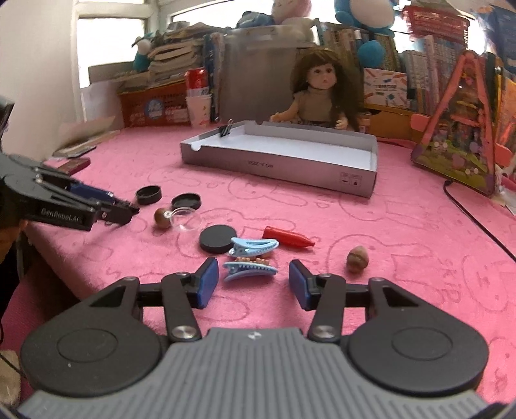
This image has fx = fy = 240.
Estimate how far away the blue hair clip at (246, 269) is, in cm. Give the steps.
Physical span: about 3.2 cm
Endpoints: (227, 272), (270, 266)
Span in pixels = sqrt((270 - 227)^2 + (272 - 266)^2) = 43 px
Distance from the camera = focal length * physical span / span in pixels = 240 * 3.2 / 43 = 17.9 cm
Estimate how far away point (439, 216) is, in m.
0.23
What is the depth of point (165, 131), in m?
0.66
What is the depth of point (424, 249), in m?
0.19
